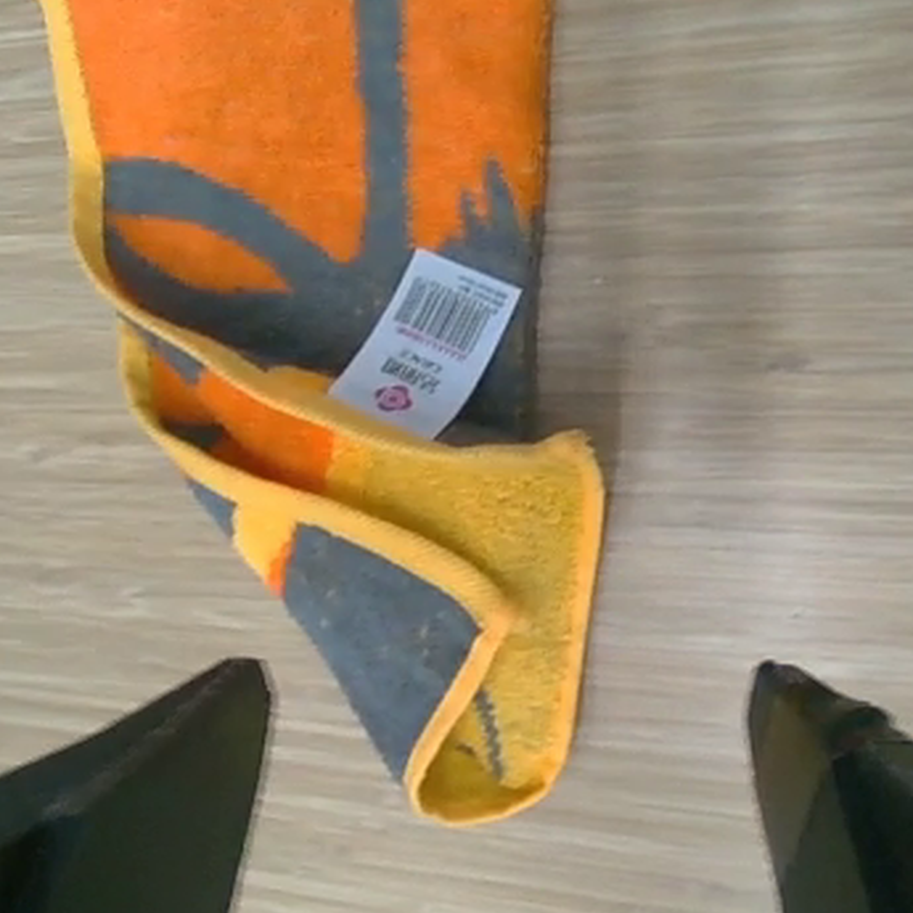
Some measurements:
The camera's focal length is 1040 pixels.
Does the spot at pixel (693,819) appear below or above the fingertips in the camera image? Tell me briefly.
The spot at pixel (693,819) appears below the fingertips in the camera image.
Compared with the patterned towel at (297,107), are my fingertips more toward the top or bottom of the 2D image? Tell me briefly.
The fingertips are nearer the bottom of the 2D image than the patterned towel at (297,107).
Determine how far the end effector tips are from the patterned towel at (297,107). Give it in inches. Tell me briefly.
6.9 inches in a straight line.
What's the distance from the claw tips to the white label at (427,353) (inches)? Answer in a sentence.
That's about 5.2 inches.
